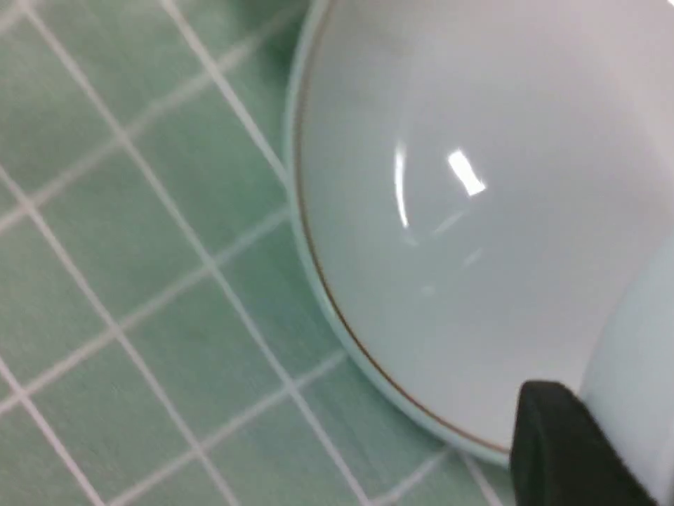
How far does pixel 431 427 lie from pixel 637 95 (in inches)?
4.99

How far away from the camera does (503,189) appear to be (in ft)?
0.689

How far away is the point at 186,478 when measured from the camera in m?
0.222

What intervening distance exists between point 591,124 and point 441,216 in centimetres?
5.7

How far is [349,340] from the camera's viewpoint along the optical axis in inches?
7.91

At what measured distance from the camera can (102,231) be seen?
0.705 feet

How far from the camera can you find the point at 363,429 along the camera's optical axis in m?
0.221

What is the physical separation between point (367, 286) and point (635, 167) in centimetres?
9.7

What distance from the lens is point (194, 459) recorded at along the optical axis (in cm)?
22.2

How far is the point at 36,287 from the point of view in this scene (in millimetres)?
216

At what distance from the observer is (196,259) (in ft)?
0.709

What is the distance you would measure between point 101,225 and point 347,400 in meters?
0.102

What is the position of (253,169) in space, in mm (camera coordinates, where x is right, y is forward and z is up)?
(-28, 214, 28)

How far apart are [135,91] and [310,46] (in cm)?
6.2

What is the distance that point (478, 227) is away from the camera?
211mm

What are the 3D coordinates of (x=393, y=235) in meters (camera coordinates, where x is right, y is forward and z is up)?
(0.018, 0.207, 0.006)

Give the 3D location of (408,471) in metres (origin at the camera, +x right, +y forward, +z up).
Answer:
(0.025, 0.223, -0.077)

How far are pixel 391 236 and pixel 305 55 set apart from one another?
0.203 ft
